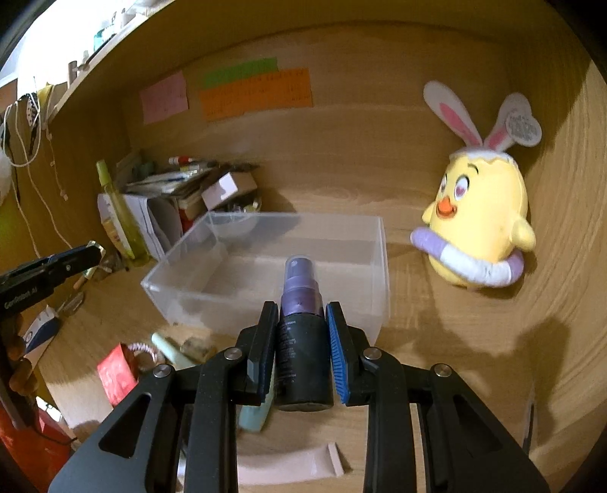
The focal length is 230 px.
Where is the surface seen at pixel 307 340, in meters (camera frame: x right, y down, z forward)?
(0.003, 0.036, 0.090)

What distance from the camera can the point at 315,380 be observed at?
0.08m

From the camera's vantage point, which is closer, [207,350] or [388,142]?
[207,350]

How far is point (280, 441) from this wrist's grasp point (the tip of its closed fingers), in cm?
13.3

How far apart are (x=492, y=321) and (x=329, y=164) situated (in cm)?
34.0

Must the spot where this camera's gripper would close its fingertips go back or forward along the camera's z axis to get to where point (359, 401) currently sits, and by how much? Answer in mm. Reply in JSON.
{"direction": "back", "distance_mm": 66}

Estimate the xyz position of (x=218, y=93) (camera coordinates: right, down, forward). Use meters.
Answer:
(-0.144, -0.283, 0.330)

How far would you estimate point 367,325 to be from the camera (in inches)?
6.93

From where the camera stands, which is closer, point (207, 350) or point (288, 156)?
point (207, 350)

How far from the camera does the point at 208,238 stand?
0.35 m

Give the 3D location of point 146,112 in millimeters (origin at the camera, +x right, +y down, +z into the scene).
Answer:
(-348, -320, 378)

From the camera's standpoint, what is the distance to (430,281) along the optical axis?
0.939 ft

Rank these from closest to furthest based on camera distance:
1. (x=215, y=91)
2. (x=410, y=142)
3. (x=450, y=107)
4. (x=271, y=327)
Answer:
(x=271, y=327)
(x=450, y=107)
(x=410, y=142)
(x=215, y=91)

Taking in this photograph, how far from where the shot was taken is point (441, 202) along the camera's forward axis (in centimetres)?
25.3

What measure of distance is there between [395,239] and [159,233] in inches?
15.74

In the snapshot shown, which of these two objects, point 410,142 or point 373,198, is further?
point 373,198

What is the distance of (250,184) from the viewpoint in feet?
1.32

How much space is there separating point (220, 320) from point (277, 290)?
97 millimetres

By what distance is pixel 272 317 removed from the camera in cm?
9.9

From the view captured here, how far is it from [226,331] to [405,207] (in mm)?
334

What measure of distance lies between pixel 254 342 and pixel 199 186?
0.37 m

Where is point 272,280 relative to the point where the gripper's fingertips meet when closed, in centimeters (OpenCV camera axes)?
(-3.8, 0.3, 19.6)

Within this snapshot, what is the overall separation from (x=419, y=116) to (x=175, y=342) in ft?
1.51

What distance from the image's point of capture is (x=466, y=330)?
0.699 ft

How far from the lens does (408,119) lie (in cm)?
28.0

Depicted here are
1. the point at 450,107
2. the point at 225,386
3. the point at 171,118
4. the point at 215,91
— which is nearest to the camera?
the point at 225,386

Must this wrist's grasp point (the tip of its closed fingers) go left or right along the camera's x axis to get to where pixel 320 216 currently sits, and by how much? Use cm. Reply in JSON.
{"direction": "right", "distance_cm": 2.6}
